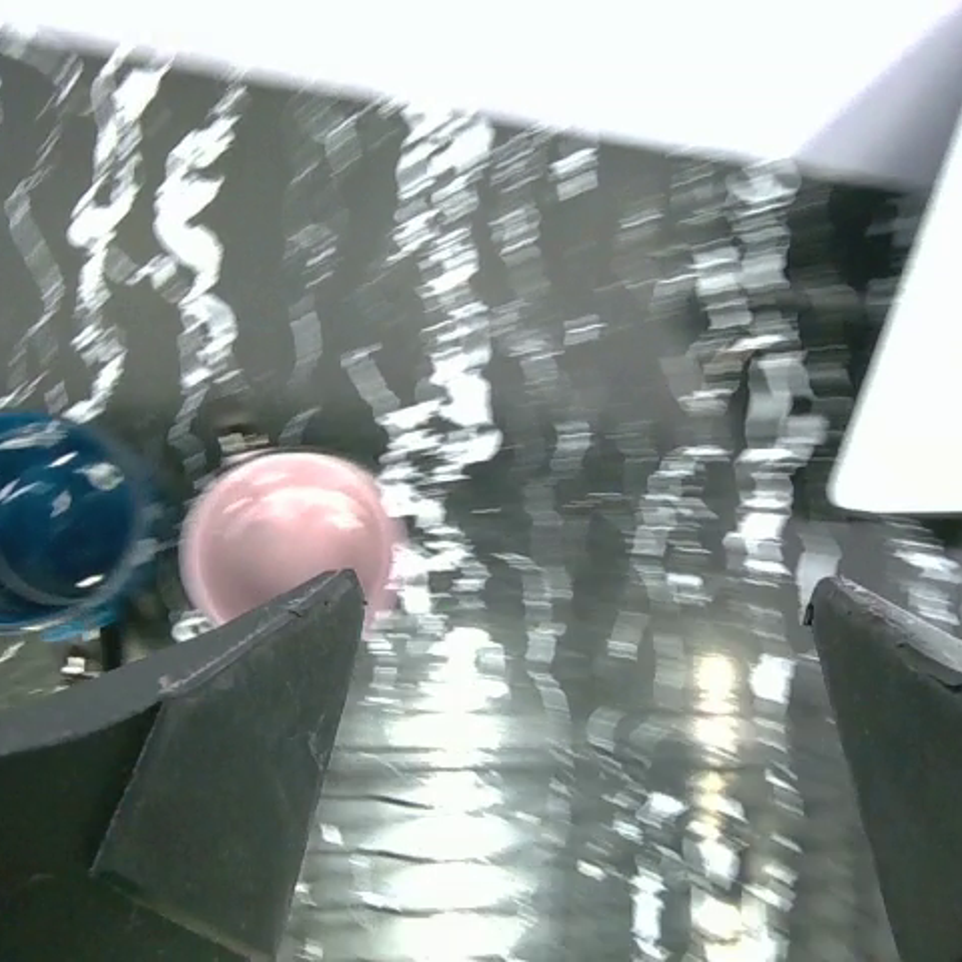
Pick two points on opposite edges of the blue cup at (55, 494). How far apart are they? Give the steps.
True size: about 8.8 cm
Edge pixels: (55, 417), (55, 634)
Size in the image = 634 - 417 = 217 px
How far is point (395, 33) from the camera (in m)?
0.407
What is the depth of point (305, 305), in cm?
41.7
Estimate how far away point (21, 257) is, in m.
0.378
